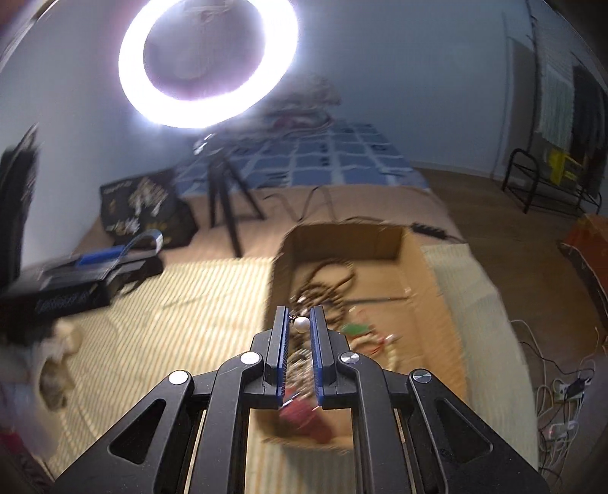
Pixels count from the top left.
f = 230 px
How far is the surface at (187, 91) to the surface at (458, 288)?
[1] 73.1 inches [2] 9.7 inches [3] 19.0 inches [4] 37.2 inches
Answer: [3] 19.0 inches
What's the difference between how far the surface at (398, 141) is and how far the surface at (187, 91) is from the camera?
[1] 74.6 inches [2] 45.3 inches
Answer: [2] 45.3 inches
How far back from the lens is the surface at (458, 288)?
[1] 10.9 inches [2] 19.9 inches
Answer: [1] 10.9 inches
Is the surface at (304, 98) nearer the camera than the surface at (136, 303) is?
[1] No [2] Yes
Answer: [1] No
